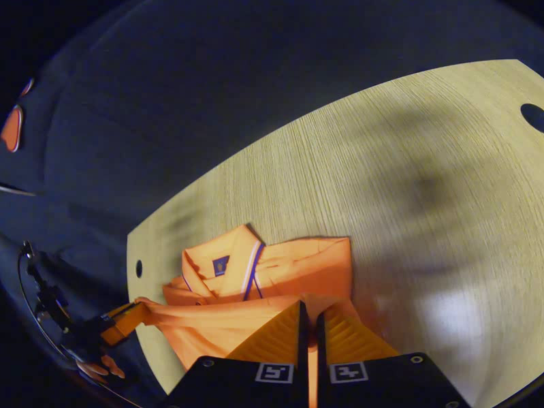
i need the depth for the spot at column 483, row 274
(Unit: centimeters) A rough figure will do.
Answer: The camera is 12 centimeters from the spot at column 483, row 274.
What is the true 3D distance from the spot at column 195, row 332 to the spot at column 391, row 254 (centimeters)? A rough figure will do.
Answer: That's roughly 29 centimeters.
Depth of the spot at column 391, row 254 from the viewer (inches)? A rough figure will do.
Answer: Maybe 7 inches.
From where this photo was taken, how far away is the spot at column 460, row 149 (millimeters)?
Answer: Roughly 170 millimeters from the viewpoint.
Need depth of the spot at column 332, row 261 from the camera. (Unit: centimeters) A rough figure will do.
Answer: Around 22 centimeters.
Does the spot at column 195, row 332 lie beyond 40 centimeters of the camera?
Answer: No
